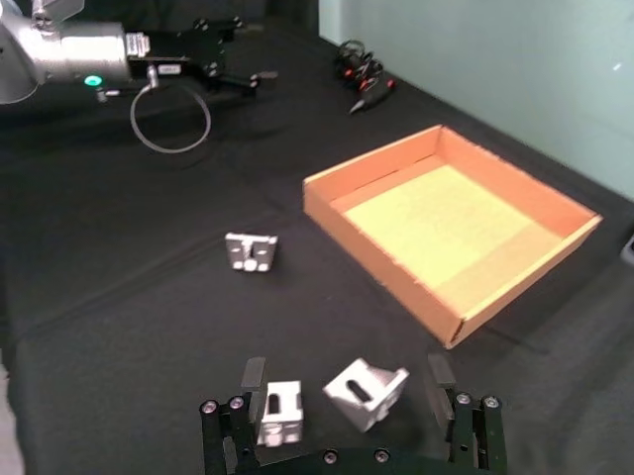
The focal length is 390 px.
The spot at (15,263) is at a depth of 34.7 centimetres.
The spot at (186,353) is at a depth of 29.4 centimetres.
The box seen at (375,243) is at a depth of 32.5 centimetres.
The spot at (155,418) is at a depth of 26.1 centimetres.
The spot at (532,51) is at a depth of 72.3 centimetres.
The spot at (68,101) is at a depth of 54.8 centimetres.
